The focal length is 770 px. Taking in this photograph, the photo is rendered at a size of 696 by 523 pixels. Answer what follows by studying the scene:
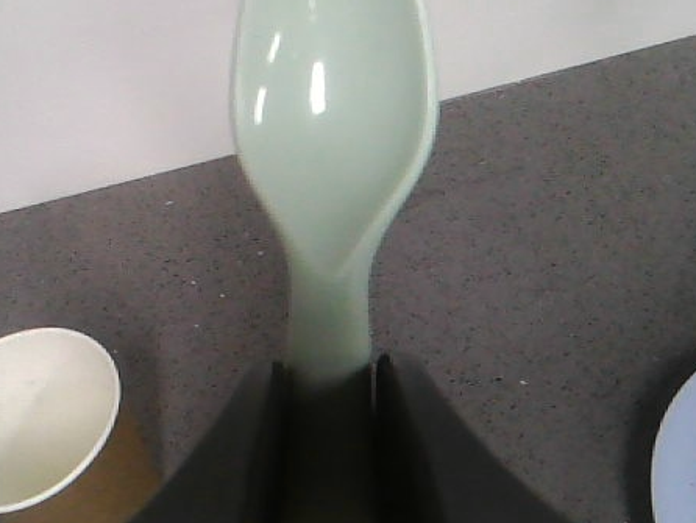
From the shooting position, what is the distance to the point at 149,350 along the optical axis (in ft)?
1.70

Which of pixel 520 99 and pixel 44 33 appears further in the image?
pixel 520 99

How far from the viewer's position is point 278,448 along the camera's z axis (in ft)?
0.23

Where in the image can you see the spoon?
(331, 110)

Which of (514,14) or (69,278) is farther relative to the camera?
(514,14)

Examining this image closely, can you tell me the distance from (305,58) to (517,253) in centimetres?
45.3

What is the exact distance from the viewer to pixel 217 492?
2.52 inches

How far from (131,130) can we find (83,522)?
1.009 feet

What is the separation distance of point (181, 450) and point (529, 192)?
0.30 meters

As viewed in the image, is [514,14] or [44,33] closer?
[44,33]

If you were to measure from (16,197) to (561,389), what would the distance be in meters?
0.42

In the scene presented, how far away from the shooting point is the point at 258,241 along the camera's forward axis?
56.6 centimetres

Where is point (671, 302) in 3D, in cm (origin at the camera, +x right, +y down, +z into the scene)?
(20.4, 2.5, 49.4)

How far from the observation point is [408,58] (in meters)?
0.10

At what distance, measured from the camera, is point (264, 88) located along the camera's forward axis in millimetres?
98

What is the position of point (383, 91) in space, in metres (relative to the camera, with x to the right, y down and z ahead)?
(0.005, -0.022, 0.099)

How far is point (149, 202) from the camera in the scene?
606 mm

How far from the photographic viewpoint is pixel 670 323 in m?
0.48
